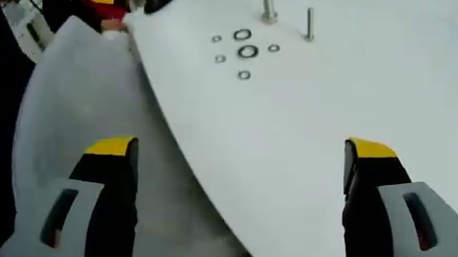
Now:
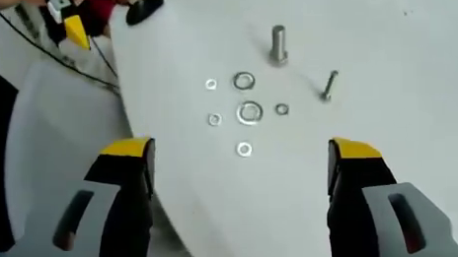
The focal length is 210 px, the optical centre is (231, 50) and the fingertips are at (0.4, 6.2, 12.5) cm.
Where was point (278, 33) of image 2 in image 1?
out of view
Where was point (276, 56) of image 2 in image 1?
[268, 15]
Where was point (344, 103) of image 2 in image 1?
[330, 50]
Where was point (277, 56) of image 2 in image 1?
[269, 15]
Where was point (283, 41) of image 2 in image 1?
out of view
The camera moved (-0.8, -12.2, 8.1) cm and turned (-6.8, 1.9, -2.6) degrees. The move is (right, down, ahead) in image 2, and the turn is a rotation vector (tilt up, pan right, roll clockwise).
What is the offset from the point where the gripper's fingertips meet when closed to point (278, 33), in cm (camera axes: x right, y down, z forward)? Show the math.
Match in image 1: out of view, so can't triangulate
Depth by eye ≈ 27.5 cm
Right of the camera = (x − centre x) × depth / focal length = (278 − 231) × 27.5 / 210 = 6.2 cm
Down from the camera = (y − centre y) × depth / focal length = (33 − 50) × 27.5 / 210 = -2.2 cm
Offset = (right, down, depth) − fingertips = (6.2, -2.2, 27.5) − (0.4, 6.2, 12.5) = (5.8, -8.4, 15.0) cm
Would the fingertips close on that exact spot? no
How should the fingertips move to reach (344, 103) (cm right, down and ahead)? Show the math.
Match in image 1: (330, 50)
Lens distortion: too large to triangulate
Depth by eye ≈ 25.3 cm
Right of the camera ≈ 15.7 cm
Down from the camera ≈ 7.4 cm
Offset = (right, down, depth) − fingertips = (15.7, 7.4, 25.3) − (0.4, 6.2, 12.5) = (15.3, 1.2, 12.8) cm
Would the fingertips close on that exact spot? no
